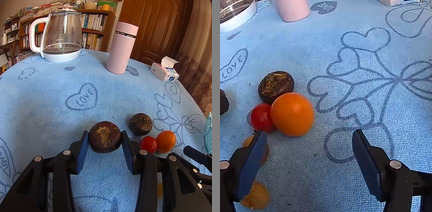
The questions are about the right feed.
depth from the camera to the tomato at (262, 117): 5.6 inches
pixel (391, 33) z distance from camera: 8.6 inches
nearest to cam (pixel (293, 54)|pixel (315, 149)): pixel (315, 149)
